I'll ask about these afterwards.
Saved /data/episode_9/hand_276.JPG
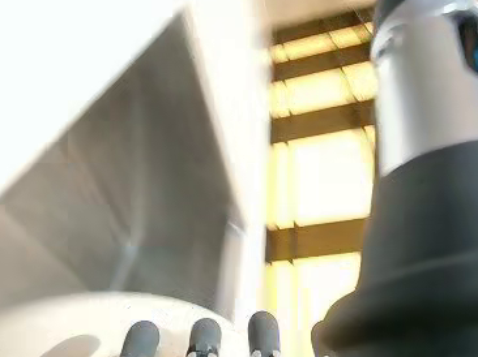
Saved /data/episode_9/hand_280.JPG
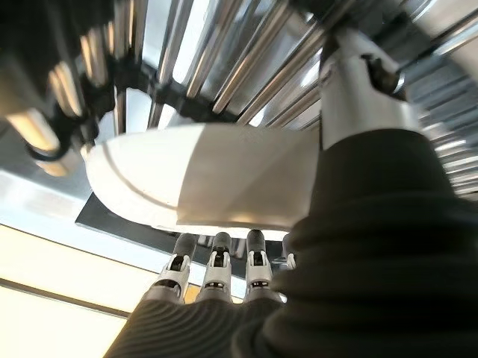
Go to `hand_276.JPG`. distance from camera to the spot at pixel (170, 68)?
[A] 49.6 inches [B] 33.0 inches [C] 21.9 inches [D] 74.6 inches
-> C
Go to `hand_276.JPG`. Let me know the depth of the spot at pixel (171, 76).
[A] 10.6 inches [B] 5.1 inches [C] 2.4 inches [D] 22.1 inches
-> D
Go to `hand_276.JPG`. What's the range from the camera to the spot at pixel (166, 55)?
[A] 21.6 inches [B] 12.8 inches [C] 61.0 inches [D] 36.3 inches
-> A
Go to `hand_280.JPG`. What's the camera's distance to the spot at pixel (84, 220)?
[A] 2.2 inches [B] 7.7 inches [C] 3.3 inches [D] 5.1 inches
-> B
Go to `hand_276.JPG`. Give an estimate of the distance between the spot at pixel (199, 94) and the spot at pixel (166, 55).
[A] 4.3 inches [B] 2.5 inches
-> B
